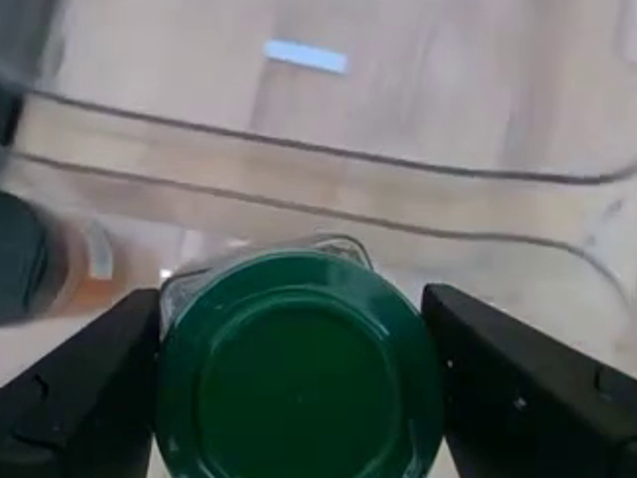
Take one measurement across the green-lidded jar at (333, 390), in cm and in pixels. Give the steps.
Actual span ≈ 4.1 cm
Opposite edges: (158, 390), (441, 390)
Span in pixels = 441 − 158 = 283 px
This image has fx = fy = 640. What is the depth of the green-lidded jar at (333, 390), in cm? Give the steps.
Depth = focal length × actual span / span in pixels = 640 × 4.1 / 283 = 9.3 cm
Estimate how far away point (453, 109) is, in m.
0.30
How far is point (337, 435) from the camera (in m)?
0.09
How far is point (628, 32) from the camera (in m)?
0.30
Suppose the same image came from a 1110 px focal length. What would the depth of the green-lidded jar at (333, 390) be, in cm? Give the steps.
Depth = focal length × actual span / span in pixels = 1110 × 4.1 / 283 = 16.1 cm
